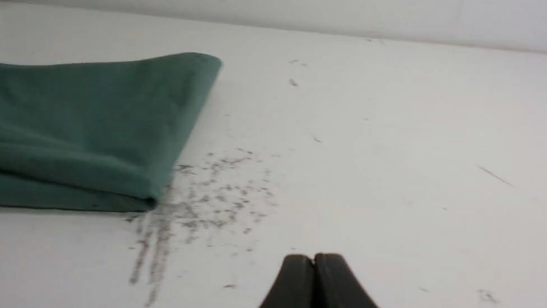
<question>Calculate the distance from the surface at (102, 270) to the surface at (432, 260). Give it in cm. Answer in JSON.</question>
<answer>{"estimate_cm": 21.8}</answer>
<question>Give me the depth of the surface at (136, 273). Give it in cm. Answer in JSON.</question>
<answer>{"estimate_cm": 32.8}</answer>
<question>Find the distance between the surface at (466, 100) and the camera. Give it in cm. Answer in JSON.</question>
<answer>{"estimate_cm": 56.4}</answer>
